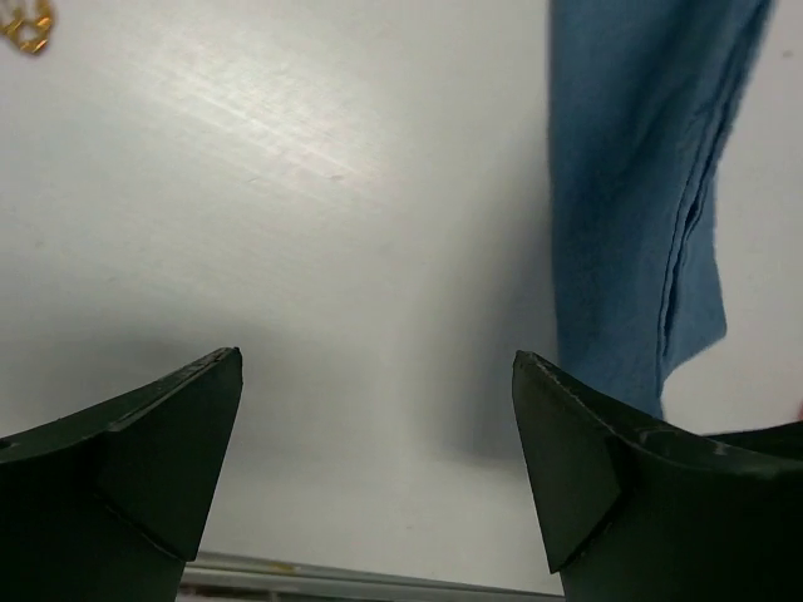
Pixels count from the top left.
How far must the jaws travel forward to reach the level of the blue cloth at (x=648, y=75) in cm? A rough figure will do. Answer in a sentence.
For the fingertips to be even with the blue cloth, the arm must advance 25 centimetres.
Estimate the left/right move needed to align the gripper with the blue cloth. Measure in cm. A rough figure will do. Answer in a sentence.
Centering the tool tip on the blue cloth calls for a sideways translation of 18 centimetres right.
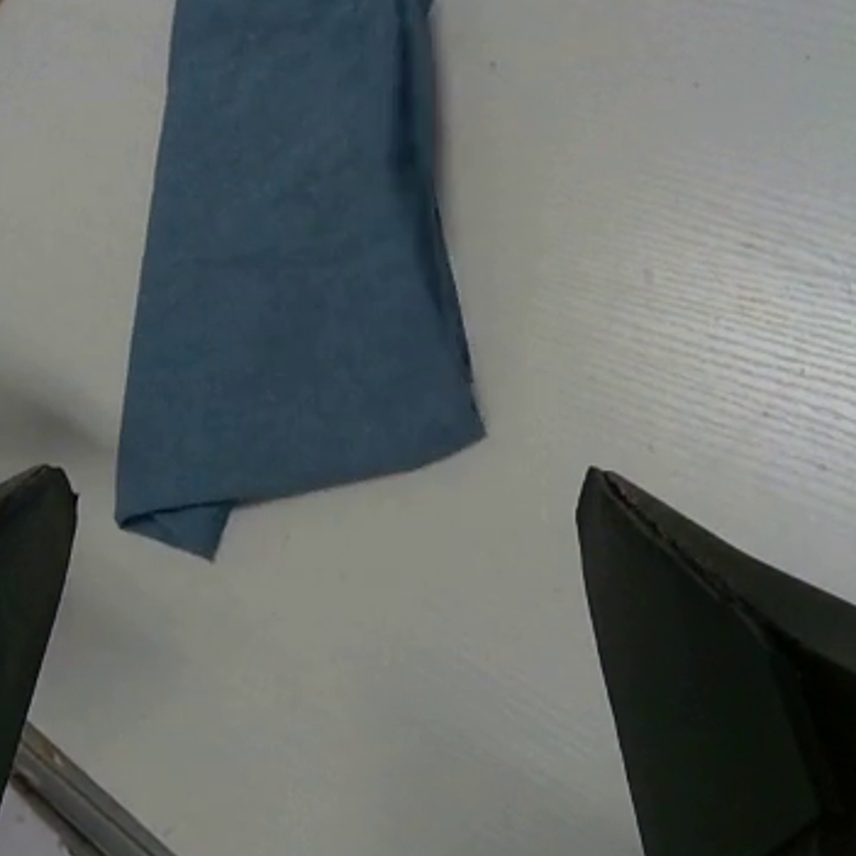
How far must the jaws travel forward to reach the level of the blue cloth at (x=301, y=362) in cm? A rough figure will do. Answer in a sentence.
For the fingertips to be even with the blue cloth, the arm must advance 18 centimetres.
Estimate the left/right move needed to align the gripper with the blue cloth. Measure in cm. A rough figure will do. Answer in a sentence.
Centering the tool tip on the blue cloth calls for a sideways translation of 2 centimetres left.
